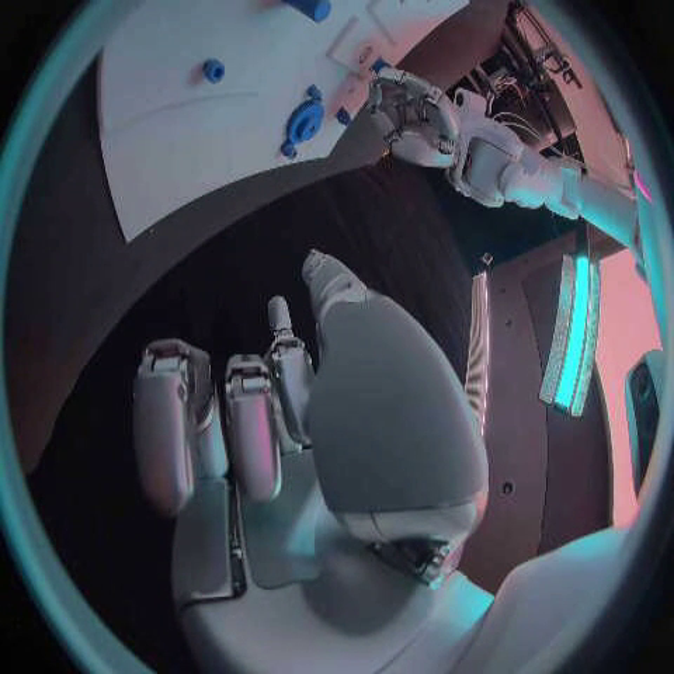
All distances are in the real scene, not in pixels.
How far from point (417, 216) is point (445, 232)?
736 mm

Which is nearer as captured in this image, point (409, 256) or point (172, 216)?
point (172, 216)

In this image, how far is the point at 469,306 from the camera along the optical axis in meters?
2.020

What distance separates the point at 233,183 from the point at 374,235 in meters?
1.001

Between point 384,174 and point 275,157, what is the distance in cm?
144.4

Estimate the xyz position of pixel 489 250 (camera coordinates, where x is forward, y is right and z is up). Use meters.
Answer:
(2.064, 2.290, 1.002)

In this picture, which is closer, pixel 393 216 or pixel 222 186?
pixel 222 186

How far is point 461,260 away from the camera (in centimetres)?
212.9

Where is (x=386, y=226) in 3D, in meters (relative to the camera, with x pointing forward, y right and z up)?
(1.179, 0.378, 0.603)

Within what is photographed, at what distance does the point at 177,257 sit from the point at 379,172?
1536 millimetres

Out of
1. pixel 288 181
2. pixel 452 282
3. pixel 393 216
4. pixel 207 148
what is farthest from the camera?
pixel 452 282

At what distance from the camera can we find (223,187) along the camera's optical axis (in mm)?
212

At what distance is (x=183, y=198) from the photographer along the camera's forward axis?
15.5 centimetres

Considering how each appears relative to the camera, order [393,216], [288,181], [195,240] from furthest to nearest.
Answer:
[393,216] → [288,181] → [195,240]

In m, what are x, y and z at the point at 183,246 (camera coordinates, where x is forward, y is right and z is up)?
(0.225, -0.227, 0.111)

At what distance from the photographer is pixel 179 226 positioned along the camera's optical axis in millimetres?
189

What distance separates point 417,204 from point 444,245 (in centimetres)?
51.8

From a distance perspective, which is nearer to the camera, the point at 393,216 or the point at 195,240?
the point at 195,240

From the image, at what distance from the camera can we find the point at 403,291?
3.851 ft

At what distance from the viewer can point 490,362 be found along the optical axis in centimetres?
148.3

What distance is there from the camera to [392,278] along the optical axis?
111.8 centimetres

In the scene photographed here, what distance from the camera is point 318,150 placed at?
0.305m

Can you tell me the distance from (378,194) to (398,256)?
39.8cm
